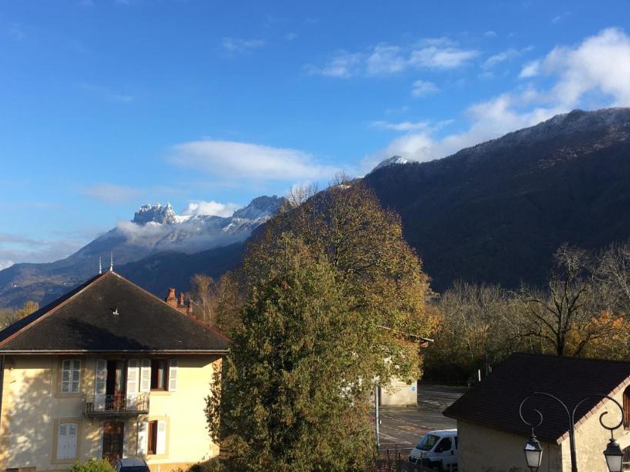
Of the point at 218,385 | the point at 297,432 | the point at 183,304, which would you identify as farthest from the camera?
the point at 183,304

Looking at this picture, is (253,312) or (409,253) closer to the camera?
(253,312)

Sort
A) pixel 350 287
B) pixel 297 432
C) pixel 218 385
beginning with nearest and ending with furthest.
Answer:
pixel 297 432 → pixel 218 385 → pixel 350 287

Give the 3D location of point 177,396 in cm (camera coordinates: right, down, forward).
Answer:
(-699, 813, 3214)

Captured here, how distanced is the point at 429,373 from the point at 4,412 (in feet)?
185

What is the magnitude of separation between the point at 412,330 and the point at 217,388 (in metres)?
11.7

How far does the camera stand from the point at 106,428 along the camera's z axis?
101ft

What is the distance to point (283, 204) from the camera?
1534 inches

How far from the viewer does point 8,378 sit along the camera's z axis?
2934 cm

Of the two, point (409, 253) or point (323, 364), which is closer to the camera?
point (323, 364)

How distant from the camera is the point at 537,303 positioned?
70.0 m

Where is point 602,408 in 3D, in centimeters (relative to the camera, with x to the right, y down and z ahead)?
(1070, 641, 2466)

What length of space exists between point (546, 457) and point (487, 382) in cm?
710

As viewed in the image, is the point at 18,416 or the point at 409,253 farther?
the point at 409,253

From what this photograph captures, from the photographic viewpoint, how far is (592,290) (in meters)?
69.8

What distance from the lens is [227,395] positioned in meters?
23.8

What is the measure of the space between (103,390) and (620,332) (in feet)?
139

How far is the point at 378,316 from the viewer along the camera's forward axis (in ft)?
105

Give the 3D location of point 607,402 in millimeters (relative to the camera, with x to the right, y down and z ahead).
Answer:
(10951, 6232, 24782)

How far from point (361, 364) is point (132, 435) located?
522 inches

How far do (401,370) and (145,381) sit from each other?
12939mm

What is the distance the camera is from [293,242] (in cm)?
2838

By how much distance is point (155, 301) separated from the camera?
35524mm
